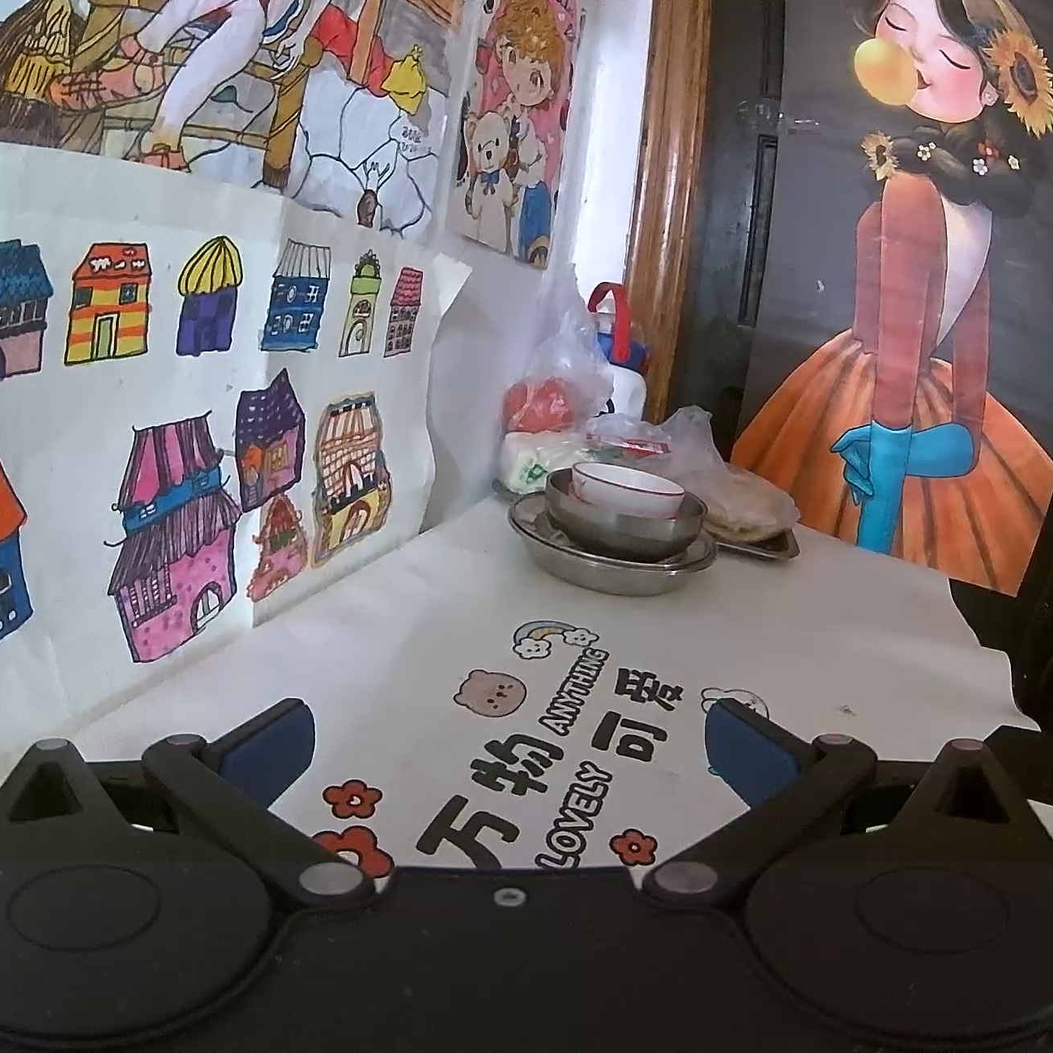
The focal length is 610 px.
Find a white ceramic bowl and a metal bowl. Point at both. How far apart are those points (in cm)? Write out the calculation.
White ceramic bowl: at (617, 488), depth ≈ 42.5 cm
Metal bowl: at (604, 531), depth ≈ 42.9 cm
Offset in the image plane ≈ 3.2 cm
Depth offset = 42.9 − 42.5 = 0.4 cm
Distance = √(offset in the image plane² + depth offset²) = √(3.2² + 0.4²) = 3.2 cm
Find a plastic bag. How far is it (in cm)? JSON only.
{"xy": [743, 506], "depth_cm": 54.4}
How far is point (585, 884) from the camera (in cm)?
5.8
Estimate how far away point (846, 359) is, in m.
0.812
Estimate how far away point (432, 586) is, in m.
0.404
